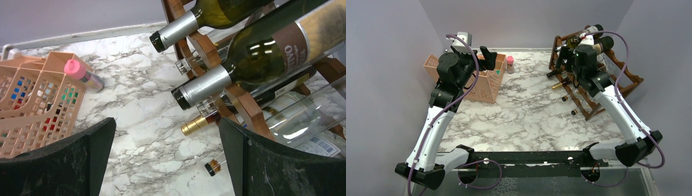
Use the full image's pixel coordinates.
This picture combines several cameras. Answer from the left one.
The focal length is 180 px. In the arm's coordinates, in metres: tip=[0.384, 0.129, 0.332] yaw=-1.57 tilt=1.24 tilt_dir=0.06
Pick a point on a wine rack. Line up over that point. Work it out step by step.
Wine rack: at (243, 108)
Spot straight below the gripper: (194, 151)
Error right in the picture ≈ 0.074 m
Error up in the picture ≈ 0.026 m
Picture right, in the arm's axes = (cos(yaw), sin(yaw)) = (cos(-1.57), sin(-1.57)) = (0.001, -1.000)
Picture up, in the arm's axes = (-sin(yaw), cos(yaw)) = (1.000, 0.001)
Move = error right × picture right + error up × picture up = 0.074 × (0.001, -1.000) + 0.026 × (1.000, 0.001) = (0.026, -0.074) m
Target = tip + move = (0.384, 0.129) + (0.026, -0.074) = (0.410, 0.055) m
Distance to move = √(0.026² + (-0.074)²) = 0.078 m
Already lined up (within 0.02 m)? 0.078 ≥ 0.02, so no
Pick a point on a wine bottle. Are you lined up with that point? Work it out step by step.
Wine bottle: at (252, 57)
Spot straight below the gripper: (194, 151)
Error right in the picture ≈ 0.086 m
Error up in the picture ≈ 0.074 m
Picture right, in the arm's axes = (cos(yaw), sin(yaw)) = (cos(-1.57), sin(-1.57)) = (0.001, -1.000)
Picture up, in the arm's axes = (-sin(yaw), cos(yaw)) = (1.000, 0.001)
Move = error right × picture right + error up × picture up = 0.086 × (0.001, -1.000) + 0.074 × (1.000, 0.001) = (0.074, -0.086) m
Target = tip + move = (0.384, 0.129) + (0.074, -0.086) = (0.458, 0.043) m
Distance to move = √(0.074² + (-0.086)²) = 0.113 m
Lined up (within 0.02 m)? 0.113 ≥ 0.02, so no
